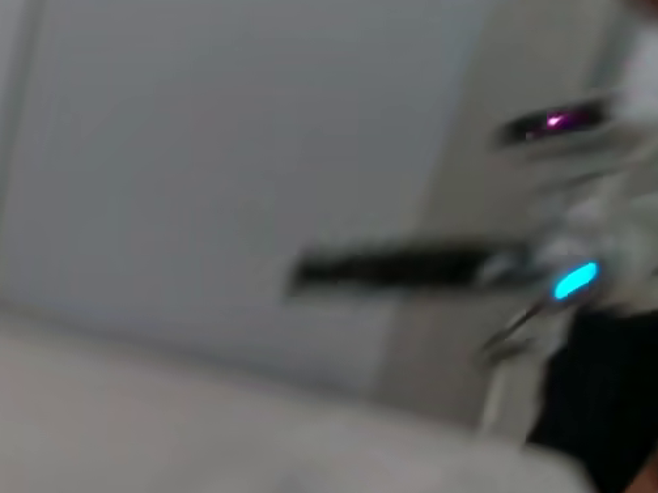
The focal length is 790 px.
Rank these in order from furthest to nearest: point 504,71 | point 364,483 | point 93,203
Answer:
point 504,71 > point 93,203 > point 364,483

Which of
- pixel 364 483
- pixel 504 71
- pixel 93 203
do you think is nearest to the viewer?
pixel 364 483

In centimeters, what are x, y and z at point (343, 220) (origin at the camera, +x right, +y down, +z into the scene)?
(1.3, -2.4, 74.0)

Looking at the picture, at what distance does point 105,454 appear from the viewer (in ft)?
2.003

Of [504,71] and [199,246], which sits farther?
[504,71]

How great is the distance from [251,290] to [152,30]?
25.2cm

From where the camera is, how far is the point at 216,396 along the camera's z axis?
0.755 m

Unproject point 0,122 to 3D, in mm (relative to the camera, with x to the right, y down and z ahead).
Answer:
(-297, -113, 737)

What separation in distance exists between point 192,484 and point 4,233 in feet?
1.047

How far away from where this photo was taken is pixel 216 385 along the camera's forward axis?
0.764m

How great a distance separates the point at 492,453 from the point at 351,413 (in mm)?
137

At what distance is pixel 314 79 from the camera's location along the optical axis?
718 mm

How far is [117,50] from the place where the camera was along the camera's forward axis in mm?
720

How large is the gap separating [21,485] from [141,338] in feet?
0.760

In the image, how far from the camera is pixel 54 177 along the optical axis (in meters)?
0.742

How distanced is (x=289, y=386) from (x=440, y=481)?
18.1 centimetres

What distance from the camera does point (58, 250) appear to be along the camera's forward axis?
75.2 centimetres

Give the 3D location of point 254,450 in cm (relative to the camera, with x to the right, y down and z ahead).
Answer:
(-6.1, 16.9, 66.4)

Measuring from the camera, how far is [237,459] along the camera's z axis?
0.641 meters

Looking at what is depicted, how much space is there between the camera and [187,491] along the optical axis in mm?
577

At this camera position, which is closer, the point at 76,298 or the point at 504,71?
the point at 76,298

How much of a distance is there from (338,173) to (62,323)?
296mm

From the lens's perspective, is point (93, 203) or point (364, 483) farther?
point (93, 203)
